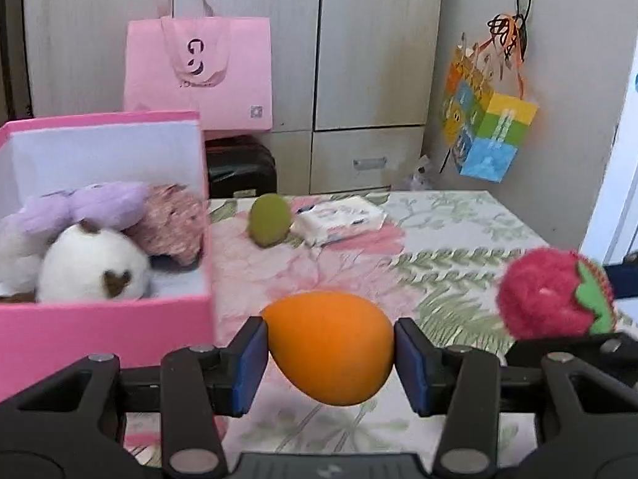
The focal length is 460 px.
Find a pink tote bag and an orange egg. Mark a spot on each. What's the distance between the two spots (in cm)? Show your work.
Pink tote bag: pixel (209, 65), depth ≈ 91.4 cm
Orange egg: pixel (329, 341), depth ≈ 14.0 cm
Difference across the image ≈ 43.9 cm
Depth difference = 91.4 − 14.0 = 77.4 cm
Straight-line distance = √(difference across the image² + depth difference²) = √(43.9² + 77.4²) = 89.0 cm
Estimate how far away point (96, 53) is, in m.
0.907
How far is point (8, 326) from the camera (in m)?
0.166
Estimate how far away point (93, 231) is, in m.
0.287
